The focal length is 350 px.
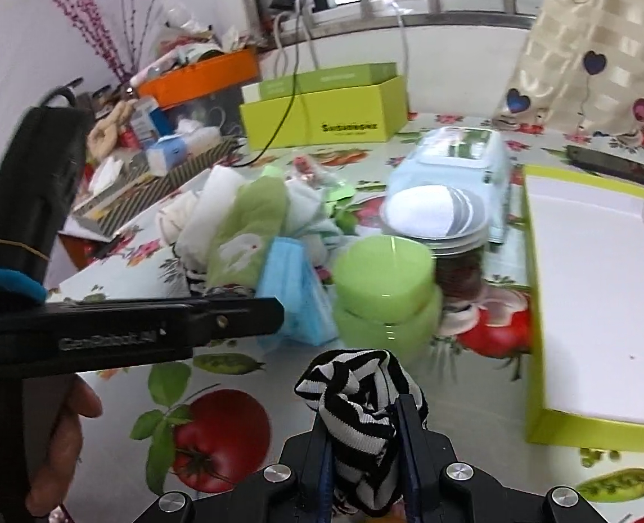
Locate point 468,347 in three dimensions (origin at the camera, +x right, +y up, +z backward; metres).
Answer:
(0.087, -0.050, -0.187)

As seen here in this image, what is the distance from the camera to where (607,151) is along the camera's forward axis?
0.419 m

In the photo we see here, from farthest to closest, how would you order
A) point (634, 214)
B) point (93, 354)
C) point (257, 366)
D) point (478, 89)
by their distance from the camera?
point (478, 89) > point (634, 214) > point (257, 366) > point (93, 354)

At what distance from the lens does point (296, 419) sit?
175 mm

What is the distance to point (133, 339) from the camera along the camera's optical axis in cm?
9.8

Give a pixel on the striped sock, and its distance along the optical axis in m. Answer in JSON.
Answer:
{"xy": [359, 430], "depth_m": 0.085}

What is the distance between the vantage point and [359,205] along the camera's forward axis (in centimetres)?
35.8

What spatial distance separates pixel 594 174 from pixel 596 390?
14.40 inches

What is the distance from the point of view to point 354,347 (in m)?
0.183

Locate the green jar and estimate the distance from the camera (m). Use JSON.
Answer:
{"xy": [387, 294], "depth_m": 0.153}

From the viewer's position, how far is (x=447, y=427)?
0.150 m

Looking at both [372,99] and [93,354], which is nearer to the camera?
[93,354]

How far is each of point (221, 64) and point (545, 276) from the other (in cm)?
73.0

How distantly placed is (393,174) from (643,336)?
0.228m

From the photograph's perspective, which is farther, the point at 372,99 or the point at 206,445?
the point at 372,99

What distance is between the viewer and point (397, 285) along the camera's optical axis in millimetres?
156

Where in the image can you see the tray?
[640, 424]

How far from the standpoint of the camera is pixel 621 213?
0.261m

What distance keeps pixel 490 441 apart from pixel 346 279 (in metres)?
0.109

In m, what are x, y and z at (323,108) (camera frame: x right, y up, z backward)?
(-0.003, 0.254, -0.534)
